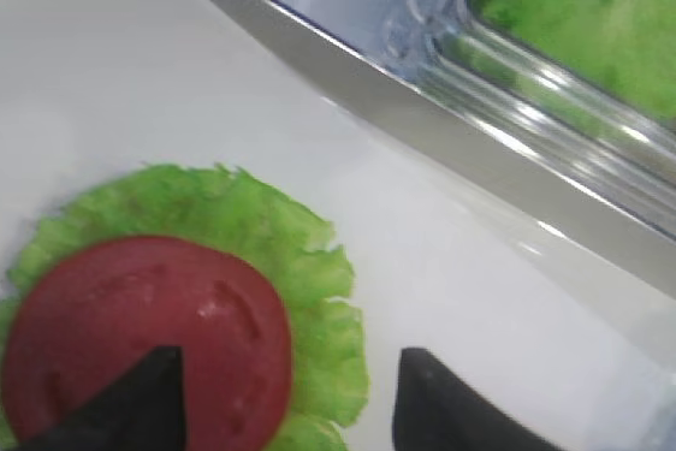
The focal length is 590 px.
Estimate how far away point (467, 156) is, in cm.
21.2
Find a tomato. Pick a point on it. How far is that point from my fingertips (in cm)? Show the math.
Where the fingertips would meet: pixel (292, 390), depth ≈ 12.2 cm
Tomato: pixel (136, 337), depth ≈ 17.1 cm
Forward = object depth - fingertip depth = 17.1 - 12.2 = 4.9 cm
Right of the fingertips ≈ -4.6 cm
Down from the fingertips ≈ -0.6 cm
Straight-line distance = sqrt(forward^2 + right^2 + down^2) = sqrt(4.9^2 + (-4.6)^2 + (-0.6)^2) = 6.7 cm
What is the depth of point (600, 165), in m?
0.193
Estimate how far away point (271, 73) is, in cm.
21.0
